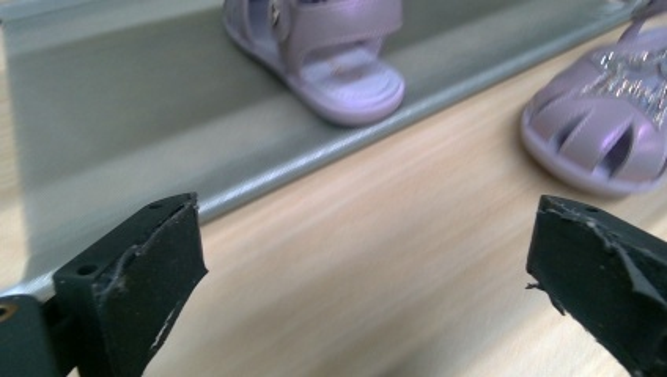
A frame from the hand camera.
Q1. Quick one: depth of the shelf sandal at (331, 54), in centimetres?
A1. 20.1 cm from the camera.

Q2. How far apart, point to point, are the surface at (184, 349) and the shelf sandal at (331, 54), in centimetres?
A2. I get 16.7 cm.

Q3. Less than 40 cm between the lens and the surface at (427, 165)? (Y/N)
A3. Y

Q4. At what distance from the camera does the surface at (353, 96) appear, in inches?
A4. Somewhere near 7.0 in.

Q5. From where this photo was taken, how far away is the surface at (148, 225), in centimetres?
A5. Approximately 7.4 cm.

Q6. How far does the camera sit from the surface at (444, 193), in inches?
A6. It's roughly 6.8 in from the lens.

